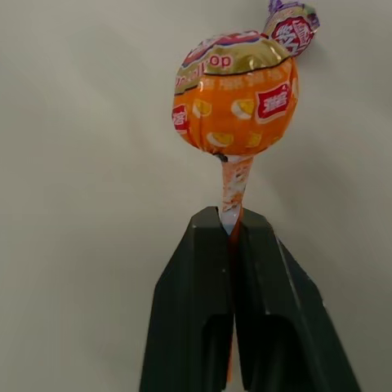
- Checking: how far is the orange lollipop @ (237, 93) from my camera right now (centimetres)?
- about 7.0 centimetres
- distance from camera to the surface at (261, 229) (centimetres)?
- about 7.9 centimetres
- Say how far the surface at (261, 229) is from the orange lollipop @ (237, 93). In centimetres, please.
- about 3.2 centimetres
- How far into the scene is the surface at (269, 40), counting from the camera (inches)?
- about 3.0 inches
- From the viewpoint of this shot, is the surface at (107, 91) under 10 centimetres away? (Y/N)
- N
